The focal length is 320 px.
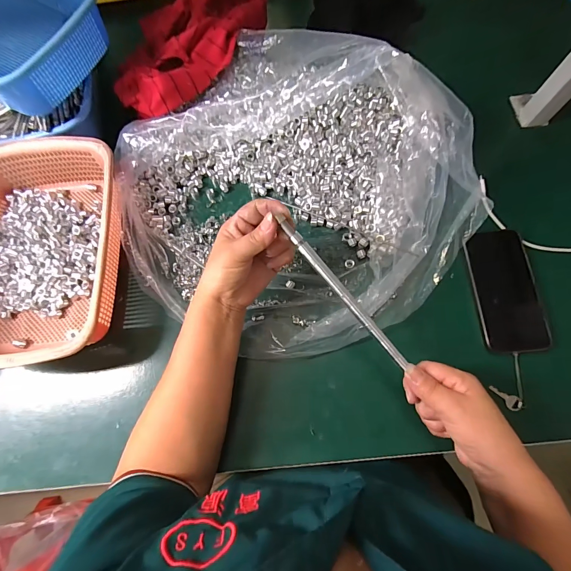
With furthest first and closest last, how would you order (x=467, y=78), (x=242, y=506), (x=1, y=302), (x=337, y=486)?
(x=467, y=78) > (x=1, y=302) > (x=337, y=486) > (x=242, y=506)

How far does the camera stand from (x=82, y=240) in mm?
451

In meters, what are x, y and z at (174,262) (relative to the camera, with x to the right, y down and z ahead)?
(-0.154, -0.031, 0.451)

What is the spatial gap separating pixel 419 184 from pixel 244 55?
32.4 cm

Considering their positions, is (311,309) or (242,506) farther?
(311,309)

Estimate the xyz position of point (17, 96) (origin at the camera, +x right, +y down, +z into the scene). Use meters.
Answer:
(-0.348, -0.245, 0.421)

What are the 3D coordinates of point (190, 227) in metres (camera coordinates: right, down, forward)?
(-0.136, -0.084, 0.467)

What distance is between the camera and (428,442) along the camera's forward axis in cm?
36.8

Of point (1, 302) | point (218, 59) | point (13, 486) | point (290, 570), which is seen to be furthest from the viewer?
point (218, 59)

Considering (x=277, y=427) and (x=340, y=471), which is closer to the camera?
(x=340, y=471)

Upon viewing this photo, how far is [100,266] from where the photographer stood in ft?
1.23

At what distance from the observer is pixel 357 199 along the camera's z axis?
45.4 centimetres

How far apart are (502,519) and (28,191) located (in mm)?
707

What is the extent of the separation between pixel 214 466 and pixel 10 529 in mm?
797

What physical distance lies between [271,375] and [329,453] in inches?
4.39

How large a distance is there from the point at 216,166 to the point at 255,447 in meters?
0.39

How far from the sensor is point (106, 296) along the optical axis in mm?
417

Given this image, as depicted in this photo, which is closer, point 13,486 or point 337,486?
point 337,486

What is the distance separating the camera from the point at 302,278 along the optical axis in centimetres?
44.3

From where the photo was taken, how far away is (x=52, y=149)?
1.438 ft

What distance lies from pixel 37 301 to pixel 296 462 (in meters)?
0.39

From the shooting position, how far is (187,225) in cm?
46.9

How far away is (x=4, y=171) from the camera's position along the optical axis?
1.506 feet
